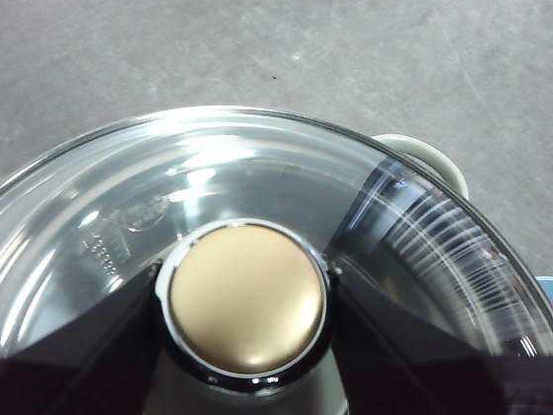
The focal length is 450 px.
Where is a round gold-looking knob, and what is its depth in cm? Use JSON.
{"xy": [247, 287], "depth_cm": 10.2}
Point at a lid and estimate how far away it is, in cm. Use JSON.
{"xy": [103, 206], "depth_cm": 17.5}
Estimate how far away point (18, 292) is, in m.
0.159
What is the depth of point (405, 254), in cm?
17.0
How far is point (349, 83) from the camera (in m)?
0.456
